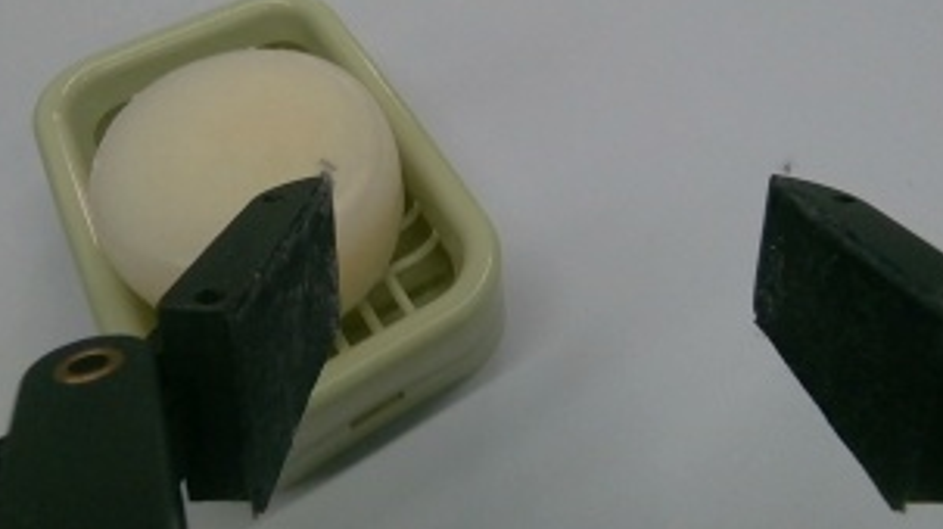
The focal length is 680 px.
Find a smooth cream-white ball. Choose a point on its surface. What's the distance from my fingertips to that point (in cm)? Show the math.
Where the fingertips would meet: pixel (534, 228), depth ≈ 11.4 cm
Smooth cream-white ball: pixel (259, 116), depth ≈ 15.3 cm
Ahead = object depth - fingertip depth = 15.3 - 11.4 = 3.9 cm
Right of the fingertips ≈ -5.9 cm
Down from the fingertips ≈ -2.3 cm
Straight-line distance = sqrt(ahead^2 + right^2 + down^2) = sqrt(3.9^2 + (-5.9)^2 + (-2.3)^2) = 7.4 cm
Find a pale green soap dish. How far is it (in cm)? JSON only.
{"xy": [418, 331], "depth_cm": 14.3}
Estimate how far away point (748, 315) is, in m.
0.18
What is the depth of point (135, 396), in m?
0.06
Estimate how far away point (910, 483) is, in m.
0.07
